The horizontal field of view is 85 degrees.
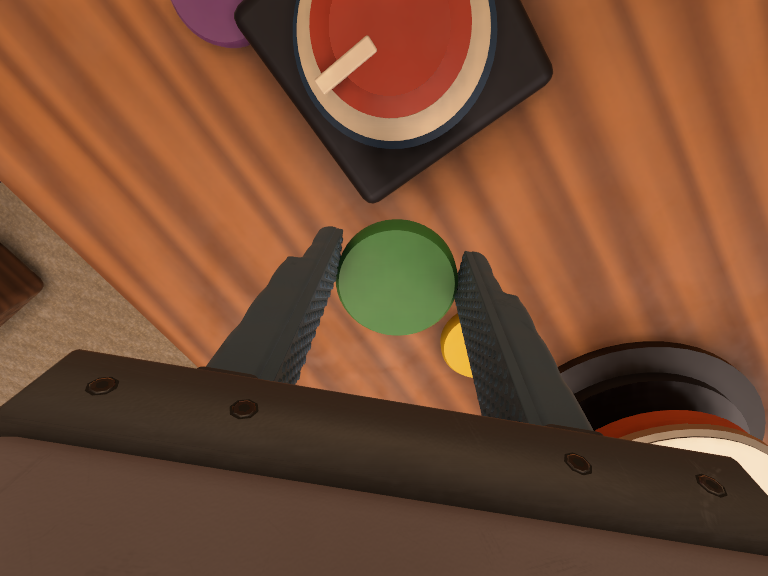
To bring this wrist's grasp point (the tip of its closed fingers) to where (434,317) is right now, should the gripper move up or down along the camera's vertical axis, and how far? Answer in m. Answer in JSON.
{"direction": "down", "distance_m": 0.028}

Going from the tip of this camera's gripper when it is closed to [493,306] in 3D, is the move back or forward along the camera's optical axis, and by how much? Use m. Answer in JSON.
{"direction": "back", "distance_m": 0.057}

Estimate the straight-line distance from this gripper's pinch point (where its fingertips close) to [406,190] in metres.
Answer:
0.086

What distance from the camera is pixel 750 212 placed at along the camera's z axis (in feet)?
0.888

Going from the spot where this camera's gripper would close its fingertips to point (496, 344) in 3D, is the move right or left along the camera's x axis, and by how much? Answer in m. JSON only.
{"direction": "right", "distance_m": 0.027}

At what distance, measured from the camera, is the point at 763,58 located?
0.234 m

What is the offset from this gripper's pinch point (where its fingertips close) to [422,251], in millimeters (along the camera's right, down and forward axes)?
(10, -4, -15)

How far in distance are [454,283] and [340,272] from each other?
0.055 meters

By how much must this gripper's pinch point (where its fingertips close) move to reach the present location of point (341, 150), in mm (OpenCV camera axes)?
(-33, -70, 43)

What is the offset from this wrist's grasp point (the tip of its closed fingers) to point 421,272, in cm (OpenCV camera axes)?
(1.0, 0.6, -1.1)

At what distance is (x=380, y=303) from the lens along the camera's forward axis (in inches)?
8.08

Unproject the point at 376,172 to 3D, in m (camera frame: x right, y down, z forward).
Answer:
(-0.005, -0.071, 0.255)

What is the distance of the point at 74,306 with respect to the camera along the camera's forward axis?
1209mm

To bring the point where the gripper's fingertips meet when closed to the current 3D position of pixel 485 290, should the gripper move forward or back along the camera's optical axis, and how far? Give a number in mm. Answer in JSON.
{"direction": "back", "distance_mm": 45}

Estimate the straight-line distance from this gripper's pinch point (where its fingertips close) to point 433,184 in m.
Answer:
0.089

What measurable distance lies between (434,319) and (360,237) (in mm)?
55

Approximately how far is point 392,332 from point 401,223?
57 millimetres

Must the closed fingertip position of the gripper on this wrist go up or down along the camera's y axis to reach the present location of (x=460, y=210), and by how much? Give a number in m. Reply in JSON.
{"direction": "up", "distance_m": 0.039}

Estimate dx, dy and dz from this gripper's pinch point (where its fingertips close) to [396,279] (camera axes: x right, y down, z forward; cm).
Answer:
(-0.2, 0.9, -0.9)

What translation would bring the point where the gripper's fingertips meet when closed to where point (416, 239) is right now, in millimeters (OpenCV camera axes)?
(7, -9, -17)
